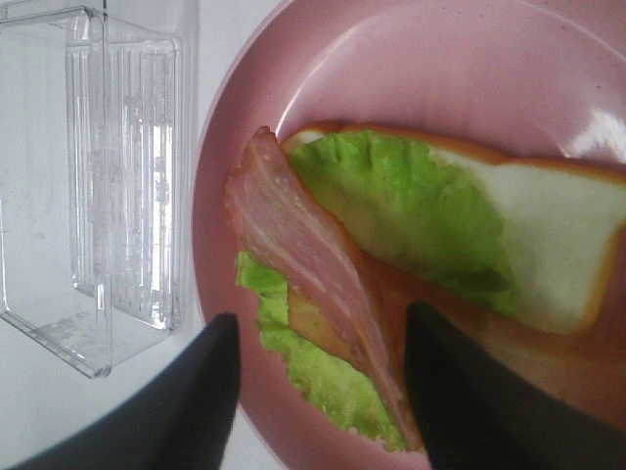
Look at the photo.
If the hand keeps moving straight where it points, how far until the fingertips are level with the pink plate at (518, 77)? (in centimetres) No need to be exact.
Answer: 6
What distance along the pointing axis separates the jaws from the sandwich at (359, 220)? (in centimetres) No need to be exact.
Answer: 6
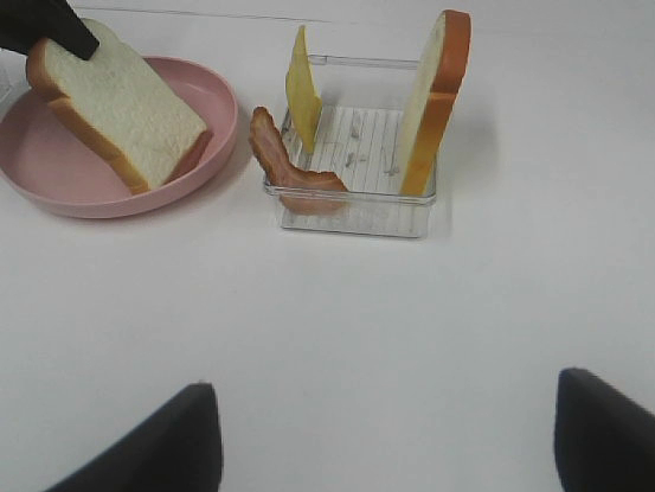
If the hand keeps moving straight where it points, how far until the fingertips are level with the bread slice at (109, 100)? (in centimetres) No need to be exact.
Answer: 38
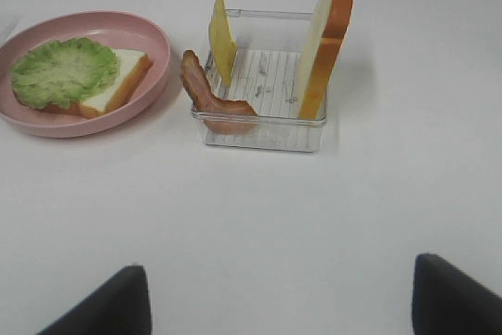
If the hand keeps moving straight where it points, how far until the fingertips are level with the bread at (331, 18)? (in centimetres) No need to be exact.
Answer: 33
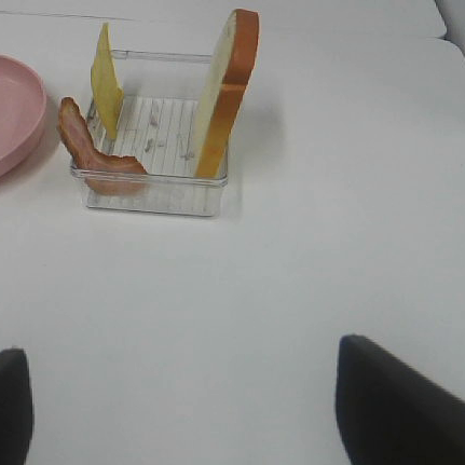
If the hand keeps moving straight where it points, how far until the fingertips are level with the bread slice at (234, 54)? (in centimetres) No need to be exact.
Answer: 33
